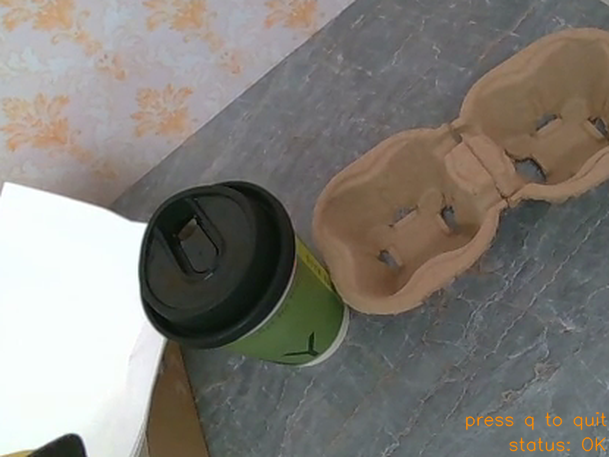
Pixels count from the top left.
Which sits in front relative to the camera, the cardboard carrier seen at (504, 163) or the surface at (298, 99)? the cardboard carrier seen at (504, 163)
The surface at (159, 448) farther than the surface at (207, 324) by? about 0.063m
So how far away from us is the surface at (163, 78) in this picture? about 0.481m
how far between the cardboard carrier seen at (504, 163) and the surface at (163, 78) about 0.291m
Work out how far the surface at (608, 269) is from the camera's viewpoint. about 0.307m
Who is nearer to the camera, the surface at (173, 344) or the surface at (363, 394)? the surface at (363, 394)
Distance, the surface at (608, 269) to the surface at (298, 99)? about 0.280m
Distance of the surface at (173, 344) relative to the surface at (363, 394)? about 0.150m
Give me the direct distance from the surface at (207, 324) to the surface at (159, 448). about 0.112m
